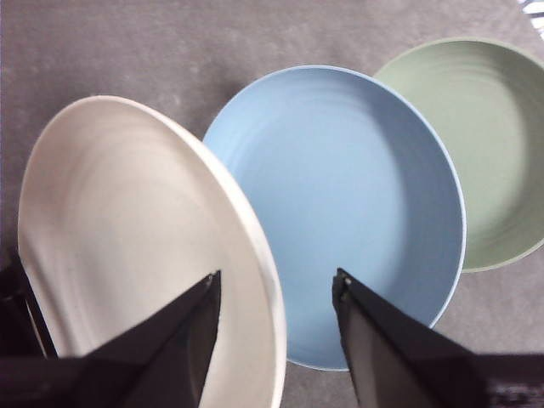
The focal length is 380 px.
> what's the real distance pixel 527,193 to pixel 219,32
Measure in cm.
34.4 cm
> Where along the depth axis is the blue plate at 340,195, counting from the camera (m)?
0.268 m
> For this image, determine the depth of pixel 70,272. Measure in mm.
233 mm
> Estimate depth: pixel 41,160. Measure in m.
0.217 m
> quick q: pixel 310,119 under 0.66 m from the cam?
yep
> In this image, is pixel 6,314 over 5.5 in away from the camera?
yep
